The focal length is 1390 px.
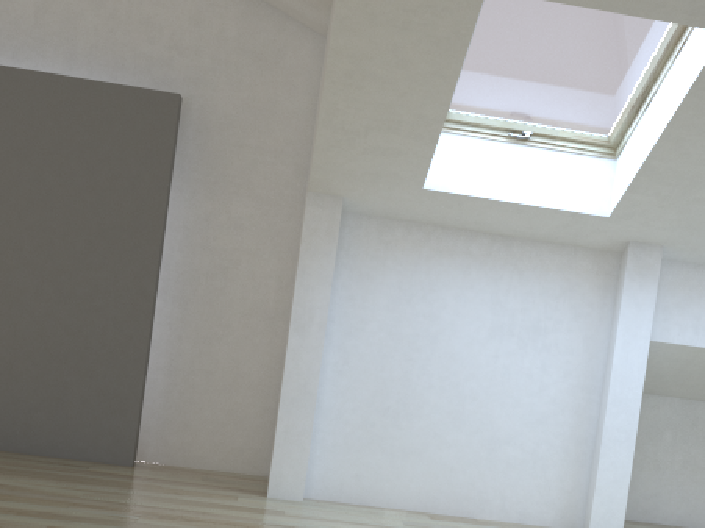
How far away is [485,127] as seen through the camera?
7652 mm

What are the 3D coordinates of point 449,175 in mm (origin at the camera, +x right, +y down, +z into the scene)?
(532, -478, 7635)

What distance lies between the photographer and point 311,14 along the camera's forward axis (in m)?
8.46

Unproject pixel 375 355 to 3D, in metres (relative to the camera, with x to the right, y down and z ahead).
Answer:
(0.14, 0.53, 7.97)

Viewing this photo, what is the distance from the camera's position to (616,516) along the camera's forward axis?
7831 millimetres

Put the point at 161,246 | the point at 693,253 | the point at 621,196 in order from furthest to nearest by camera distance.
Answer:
the point at 161,246 → the point at 693,253 → the point at 621,196

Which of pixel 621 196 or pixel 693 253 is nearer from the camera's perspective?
pixel 621 196

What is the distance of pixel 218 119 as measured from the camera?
8816 millimetres

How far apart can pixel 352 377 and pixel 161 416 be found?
4.74 ft

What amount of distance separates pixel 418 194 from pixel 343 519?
183 cm

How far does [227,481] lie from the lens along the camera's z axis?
324 inches

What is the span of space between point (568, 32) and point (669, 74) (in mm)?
542

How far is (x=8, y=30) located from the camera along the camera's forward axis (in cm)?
877

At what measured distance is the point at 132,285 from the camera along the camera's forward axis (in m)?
8.44

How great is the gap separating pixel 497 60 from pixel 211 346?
9.12 ft

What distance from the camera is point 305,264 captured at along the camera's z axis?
7797 millimetres

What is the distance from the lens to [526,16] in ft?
22.1

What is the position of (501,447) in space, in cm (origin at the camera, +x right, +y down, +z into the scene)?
(86, 107, 799)

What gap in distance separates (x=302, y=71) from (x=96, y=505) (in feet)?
11.0

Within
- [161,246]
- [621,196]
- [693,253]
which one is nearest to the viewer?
[621,196]

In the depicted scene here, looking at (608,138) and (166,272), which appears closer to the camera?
(608,138)

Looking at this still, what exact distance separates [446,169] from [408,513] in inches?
76.8

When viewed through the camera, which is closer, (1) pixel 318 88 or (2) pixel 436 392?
(2) pixel 436 392
